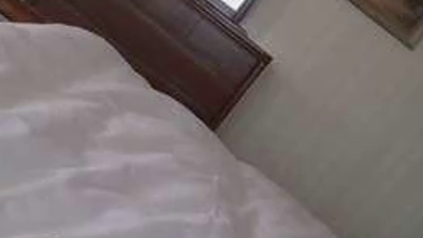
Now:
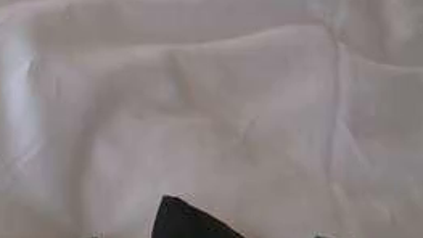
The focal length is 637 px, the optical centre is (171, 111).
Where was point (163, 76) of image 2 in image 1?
out of view
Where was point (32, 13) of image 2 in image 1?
out of view
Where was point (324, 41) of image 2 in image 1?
out of view
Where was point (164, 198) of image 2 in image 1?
out of view
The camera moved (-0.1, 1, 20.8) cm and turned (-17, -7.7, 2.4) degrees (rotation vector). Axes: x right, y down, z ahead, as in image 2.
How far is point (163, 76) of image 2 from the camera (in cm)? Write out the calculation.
Match in image 1: out of view, so can't triangulate
Depth by eye ≈ 31.9 cm
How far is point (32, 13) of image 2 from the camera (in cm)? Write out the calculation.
Match in image 1: out of view, so can't triangulate
Depth by eye ≈ 29.2 cm
